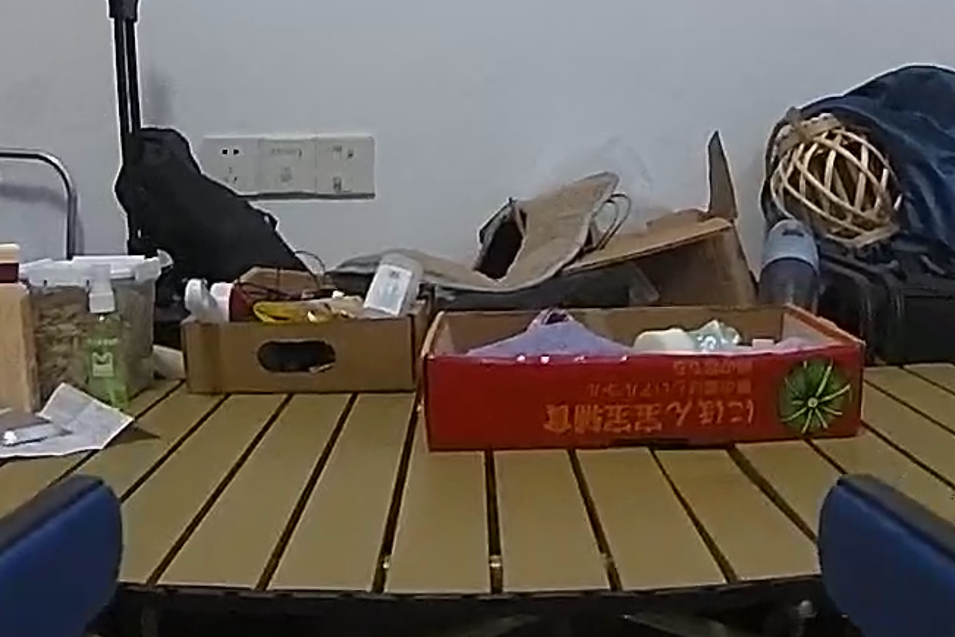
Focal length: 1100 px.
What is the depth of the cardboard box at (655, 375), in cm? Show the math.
Actual span ≈ 31.9 cm
Edges: (423, 381), (863, 371)
Span in pixels = √((863 − 423)² + (381 − 371)²) = 440 px
Distance from the camera = focal length × actual span ÷ span in pixels = 1100 × 31.9 ÷ 440 = 79.8 cm
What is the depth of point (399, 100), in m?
1.565
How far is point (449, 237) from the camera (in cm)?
157.4
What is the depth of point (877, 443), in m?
0.747
